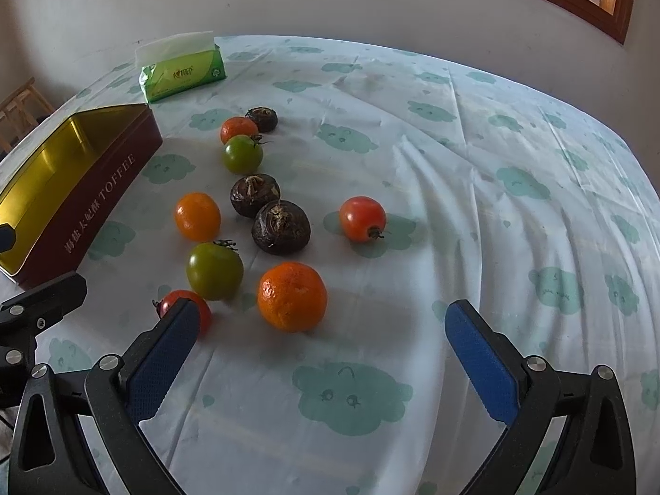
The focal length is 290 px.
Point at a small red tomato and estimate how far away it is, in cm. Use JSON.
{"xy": [361, 216], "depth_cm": 19.4}
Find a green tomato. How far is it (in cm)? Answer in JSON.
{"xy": [243, 152], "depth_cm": 23.7}
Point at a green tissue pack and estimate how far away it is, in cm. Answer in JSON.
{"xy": [172, 64], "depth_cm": 35.3}
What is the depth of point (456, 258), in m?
0.20
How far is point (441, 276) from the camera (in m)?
0.19
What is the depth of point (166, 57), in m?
0.35
